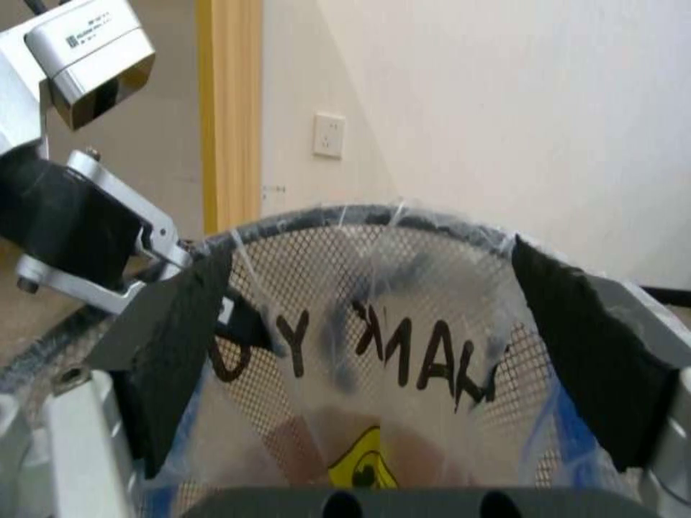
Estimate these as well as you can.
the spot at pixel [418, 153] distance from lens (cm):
102.7
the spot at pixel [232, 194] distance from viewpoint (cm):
65.7
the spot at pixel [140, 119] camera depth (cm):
90.2
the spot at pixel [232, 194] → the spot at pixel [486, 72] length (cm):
73.9
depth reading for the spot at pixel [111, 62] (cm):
15.2
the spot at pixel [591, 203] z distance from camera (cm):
110.9
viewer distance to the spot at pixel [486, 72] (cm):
97.3
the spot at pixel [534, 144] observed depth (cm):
104.3
